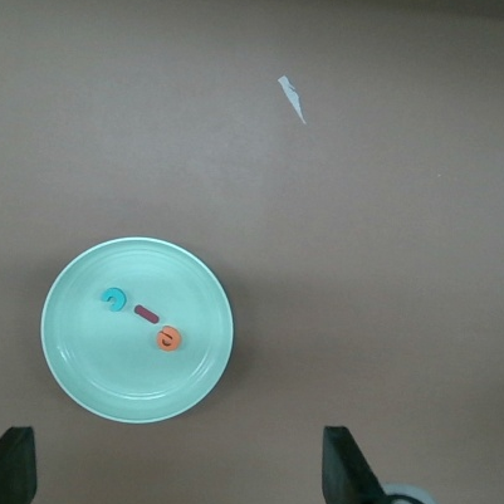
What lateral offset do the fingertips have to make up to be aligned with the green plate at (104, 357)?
0.11m to the left
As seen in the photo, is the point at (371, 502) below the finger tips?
yes
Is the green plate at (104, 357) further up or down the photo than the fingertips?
up
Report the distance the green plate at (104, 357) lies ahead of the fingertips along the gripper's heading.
0.36m
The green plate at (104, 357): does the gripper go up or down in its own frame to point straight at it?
down
